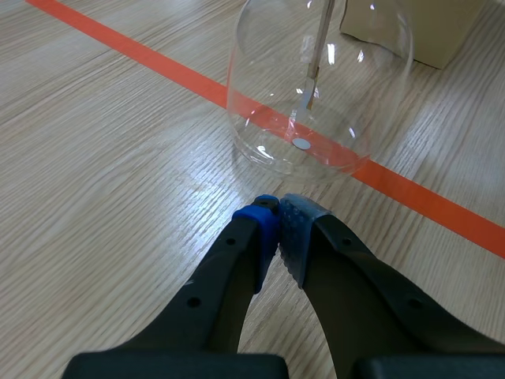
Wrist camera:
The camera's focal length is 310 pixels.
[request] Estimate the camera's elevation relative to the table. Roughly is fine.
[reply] 150 mm
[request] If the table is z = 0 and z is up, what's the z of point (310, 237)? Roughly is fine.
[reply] 39 mm
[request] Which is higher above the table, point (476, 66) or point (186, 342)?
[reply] point (186, 342)
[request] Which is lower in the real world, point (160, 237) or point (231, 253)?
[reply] point (160, 237)
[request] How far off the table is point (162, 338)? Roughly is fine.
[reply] 75 mm
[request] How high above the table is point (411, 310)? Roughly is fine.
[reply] 72 mm
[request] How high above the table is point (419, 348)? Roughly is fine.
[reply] 76 mm
